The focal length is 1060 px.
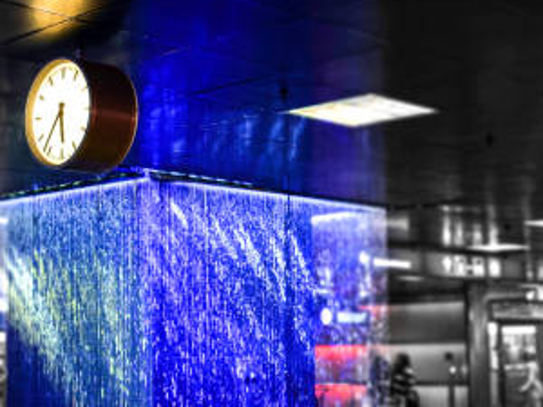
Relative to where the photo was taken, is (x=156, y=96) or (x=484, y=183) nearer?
(x=156, y=96)

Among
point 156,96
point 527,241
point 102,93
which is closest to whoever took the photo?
point 102,93

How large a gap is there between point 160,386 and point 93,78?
3234 mm

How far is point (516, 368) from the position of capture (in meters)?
22.5

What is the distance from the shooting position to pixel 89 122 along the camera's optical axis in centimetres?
506

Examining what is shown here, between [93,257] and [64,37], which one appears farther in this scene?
[93,257]

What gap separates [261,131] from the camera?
7.74 metres

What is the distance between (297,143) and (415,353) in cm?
1699

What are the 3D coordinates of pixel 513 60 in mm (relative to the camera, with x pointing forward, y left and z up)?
(6345, -1405, 834)

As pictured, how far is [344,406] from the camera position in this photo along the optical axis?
1363cm

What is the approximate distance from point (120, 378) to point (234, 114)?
216 centimetres

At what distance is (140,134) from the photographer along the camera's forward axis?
7.52 metres

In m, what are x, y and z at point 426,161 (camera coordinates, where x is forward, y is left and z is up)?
(9.29, -1.33, 0.36)

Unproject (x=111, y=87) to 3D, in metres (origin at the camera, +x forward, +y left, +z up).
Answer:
(5.17, 0.78, 0.57)

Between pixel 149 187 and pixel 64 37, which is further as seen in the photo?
pixel 149 187

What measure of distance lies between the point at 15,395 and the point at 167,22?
14.5 ft

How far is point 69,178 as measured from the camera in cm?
828

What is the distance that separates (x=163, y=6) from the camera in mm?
5230

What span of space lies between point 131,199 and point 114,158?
272 cm

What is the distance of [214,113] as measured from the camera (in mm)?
7264

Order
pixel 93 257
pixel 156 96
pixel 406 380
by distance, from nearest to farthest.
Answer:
1. pixel 156 96
2. pixel 93 257
3. pixel 406 380

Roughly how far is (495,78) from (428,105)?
0.73 m

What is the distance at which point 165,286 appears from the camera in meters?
7.88
